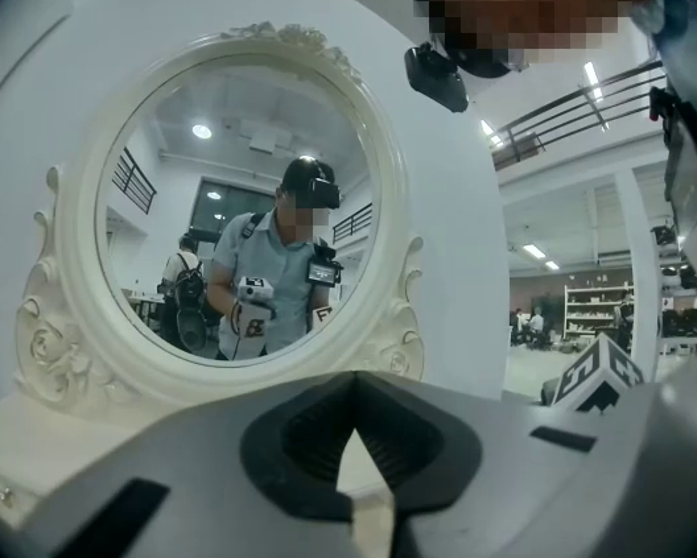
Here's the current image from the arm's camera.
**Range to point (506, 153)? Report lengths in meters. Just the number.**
2.093

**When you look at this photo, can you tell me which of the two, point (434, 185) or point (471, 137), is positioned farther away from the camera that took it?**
point (471, 137)

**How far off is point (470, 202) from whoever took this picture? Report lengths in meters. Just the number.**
0.526

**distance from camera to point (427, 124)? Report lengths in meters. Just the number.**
0.447

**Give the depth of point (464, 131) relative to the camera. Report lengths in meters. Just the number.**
0.585

